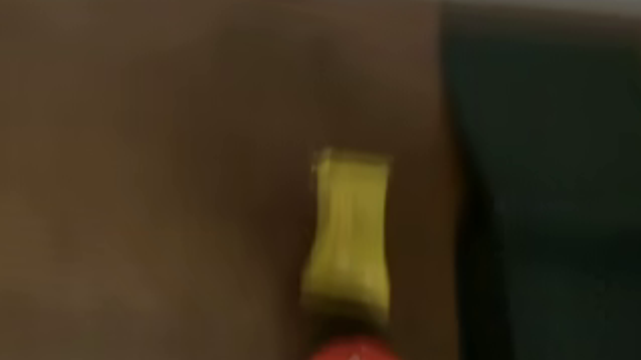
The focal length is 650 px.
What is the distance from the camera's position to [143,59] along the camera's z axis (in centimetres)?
54.8

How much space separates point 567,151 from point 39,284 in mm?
420

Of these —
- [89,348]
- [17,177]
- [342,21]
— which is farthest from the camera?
[342,21]

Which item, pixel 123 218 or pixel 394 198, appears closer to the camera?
pixel 123 218

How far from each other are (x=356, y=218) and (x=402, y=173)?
0.076 meters

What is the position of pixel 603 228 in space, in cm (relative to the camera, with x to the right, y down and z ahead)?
(19.3, 3.3, 47.6)

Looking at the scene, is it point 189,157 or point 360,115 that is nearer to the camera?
point 189,157

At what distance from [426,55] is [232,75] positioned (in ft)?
0.579

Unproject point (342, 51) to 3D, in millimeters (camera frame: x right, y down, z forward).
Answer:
(18, -114, 586)

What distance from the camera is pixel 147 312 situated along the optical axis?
0.460 m

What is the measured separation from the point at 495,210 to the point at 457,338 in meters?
0.104

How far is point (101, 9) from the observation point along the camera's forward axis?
56.4cm

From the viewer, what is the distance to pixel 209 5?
0.584m

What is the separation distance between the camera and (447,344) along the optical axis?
48.9cm

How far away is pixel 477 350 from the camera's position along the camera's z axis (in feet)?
1.528

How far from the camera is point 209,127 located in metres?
0.531

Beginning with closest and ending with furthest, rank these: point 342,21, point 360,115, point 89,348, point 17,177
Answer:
1. point 89,348
2. point 17,177
3. point 360,115
4. point 342,21

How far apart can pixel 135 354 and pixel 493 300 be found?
0.246 m

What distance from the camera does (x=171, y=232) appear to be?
488 mm

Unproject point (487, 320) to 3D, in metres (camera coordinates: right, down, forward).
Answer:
(0.109, 0.094, 0.453)

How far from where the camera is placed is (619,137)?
0.582m

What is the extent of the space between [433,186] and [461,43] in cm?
14.8

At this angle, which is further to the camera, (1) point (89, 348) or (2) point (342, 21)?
(2) point (342, 21)
